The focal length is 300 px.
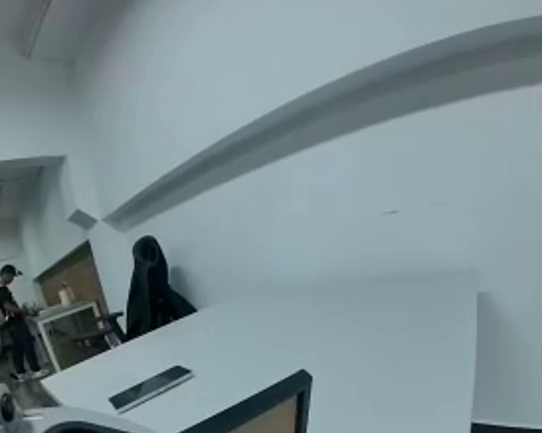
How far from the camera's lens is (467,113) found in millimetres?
923

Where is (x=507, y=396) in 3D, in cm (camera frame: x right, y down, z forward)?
(92.2, 62.5, 80.8)

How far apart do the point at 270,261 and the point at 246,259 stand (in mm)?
169

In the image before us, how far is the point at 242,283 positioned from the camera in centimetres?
166.1

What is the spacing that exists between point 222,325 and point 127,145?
166.5cm

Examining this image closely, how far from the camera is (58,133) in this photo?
7.948ft

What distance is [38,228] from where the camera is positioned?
4462 mm

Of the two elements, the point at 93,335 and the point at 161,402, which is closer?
the point at 161,402

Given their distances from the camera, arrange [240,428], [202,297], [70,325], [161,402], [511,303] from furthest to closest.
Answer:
1. [70,325]
2. [202,297]
3. [511,303]
4. [161,402]
5. [240,428]

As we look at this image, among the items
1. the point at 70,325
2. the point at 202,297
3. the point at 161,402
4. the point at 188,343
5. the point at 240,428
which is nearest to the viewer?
the point at 240,428

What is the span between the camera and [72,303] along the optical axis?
3.645 m

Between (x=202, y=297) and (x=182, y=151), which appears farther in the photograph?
(x=202, y=297)

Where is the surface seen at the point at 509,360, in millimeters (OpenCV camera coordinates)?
(885, 471, 820)

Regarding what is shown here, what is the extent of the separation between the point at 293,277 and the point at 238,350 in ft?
2.759

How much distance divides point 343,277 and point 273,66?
923 millimetres

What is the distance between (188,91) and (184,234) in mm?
880

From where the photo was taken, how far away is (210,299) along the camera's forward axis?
6.142ft

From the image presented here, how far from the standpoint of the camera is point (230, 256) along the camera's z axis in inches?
67.13

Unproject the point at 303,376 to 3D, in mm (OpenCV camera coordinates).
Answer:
(27, 128, 215)

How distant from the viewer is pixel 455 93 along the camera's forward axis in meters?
0.945

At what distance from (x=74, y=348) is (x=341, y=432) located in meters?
4.969

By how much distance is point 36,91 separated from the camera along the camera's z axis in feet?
7.692
